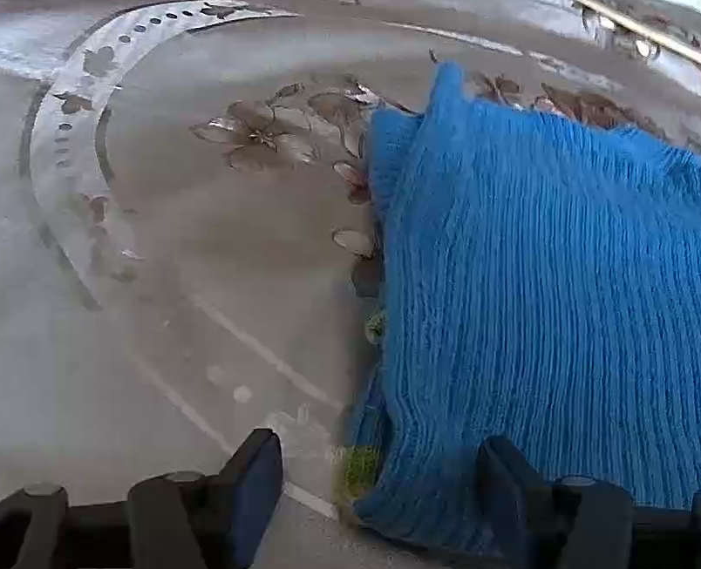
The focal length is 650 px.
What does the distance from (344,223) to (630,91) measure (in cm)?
29.6

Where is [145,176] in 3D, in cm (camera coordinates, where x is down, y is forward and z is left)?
(-3.9, 22.6, 7.5)

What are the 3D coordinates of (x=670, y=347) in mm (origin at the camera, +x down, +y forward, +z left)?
(20, 191, -103)

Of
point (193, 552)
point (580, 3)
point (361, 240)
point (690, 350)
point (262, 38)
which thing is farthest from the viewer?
point (580, 3)

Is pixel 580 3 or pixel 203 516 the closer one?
pixel 203 516

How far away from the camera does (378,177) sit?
237 mm

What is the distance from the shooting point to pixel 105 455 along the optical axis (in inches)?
5.83

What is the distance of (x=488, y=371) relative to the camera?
0.563ft

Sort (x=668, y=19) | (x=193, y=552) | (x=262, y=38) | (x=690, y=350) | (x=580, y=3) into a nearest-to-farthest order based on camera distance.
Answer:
(x=193, y=552)
(x=690, y=350)
(x=262, y=38)
(x=580, y=3)
(x=668, y=19)

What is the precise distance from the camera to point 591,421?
16.7 centimetres

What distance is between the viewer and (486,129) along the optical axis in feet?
0.876

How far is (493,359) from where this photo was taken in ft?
0.572

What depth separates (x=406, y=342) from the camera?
17.2 cm

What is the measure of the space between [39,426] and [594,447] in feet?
0.474

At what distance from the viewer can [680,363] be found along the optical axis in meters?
0.187

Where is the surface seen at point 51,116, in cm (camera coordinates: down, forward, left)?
(-6.8, 23.7, 12.1)

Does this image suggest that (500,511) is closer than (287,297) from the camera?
Yes

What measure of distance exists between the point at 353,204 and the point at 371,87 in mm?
96

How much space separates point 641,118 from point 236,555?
0.381 meters

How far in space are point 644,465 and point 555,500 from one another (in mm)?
77

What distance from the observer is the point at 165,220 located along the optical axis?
21.2 centimetres

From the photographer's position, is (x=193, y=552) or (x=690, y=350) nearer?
(x=193, y=552)

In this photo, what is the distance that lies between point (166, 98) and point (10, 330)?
0.136 m
